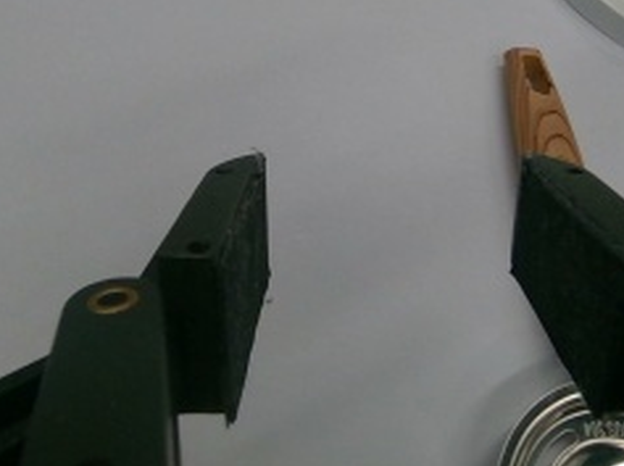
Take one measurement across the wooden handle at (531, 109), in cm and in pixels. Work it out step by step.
Real span ≈ 2.0 cm
Opposite edges: (508, 114), (562, 103)
Span in pixels = sqrt((562 - 508)^2 + (114 - 103)^2) = 55 px
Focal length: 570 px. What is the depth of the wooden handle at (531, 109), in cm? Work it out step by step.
Distance from the camera = focal length * real span / span in pixels = 570 * 2.0 / 55 = 20.7 cm
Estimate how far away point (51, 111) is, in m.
0.21
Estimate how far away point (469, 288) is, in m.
0.19
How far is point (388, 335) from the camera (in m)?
0.18
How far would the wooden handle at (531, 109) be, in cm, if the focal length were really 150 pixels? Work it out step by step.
Distance from the camera = focal length * real span / span in pixels = 150 * 2.0 / 55 = 5.5 cm
